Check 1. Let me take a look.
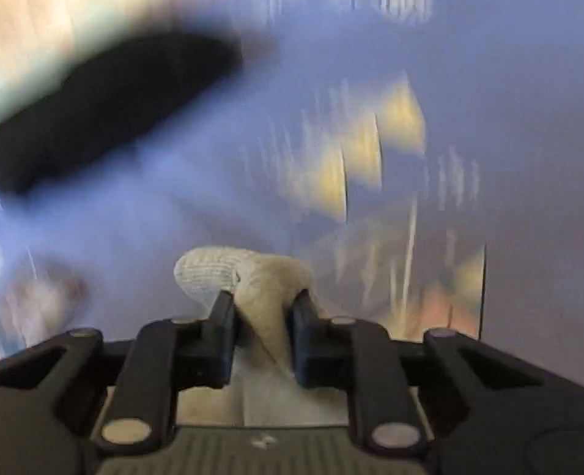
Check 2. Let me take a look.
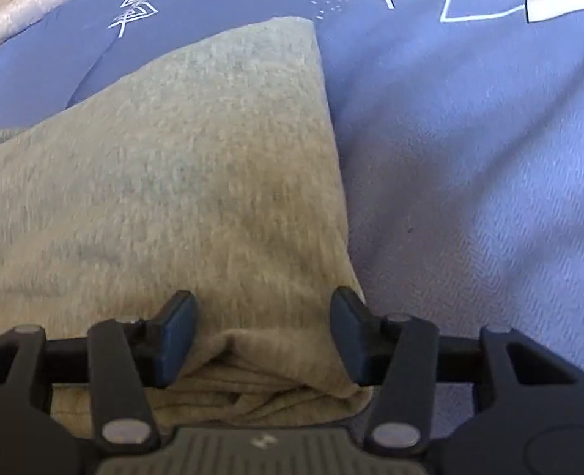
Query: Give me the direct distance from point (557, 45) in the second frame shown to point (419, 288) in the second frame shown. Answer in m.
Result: Roughly 0.178 meters in a straight line.
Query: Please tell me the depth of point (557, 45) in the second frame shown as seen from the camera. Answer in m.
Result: Looks like 0.220 meters.
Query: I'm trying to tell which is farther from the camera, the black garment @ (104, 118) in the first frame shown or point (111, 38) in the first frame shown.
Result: My answer is point (111, 38) in the first frame shown.
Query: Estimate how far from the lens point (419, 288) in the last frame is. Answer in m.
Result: 0.163 meters or so.
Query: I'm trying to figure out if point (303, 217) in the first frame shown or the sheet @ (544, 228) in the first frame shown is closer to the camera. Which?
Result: The sheet @ (544, 228) in the first frame shown, by the look of it.
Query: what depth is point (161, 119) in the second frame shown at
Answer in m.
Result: Somewhere near 0.197 meters.
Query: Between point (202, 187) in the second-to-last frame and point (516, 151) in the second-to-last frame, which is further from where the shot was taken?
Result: Probably point (202, 187) in the second-to-last frame.
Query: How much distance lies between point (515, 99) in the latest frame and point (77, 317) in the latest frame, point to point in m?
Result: About 0.218 meters apart.
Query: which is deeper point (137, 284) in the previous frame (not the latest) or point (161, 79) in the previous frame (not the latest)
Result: That's point (161, 79) in the previous frame (not the latest).
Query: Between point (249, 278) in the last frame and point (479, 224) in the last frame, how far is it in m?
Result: About 0.092 meters.
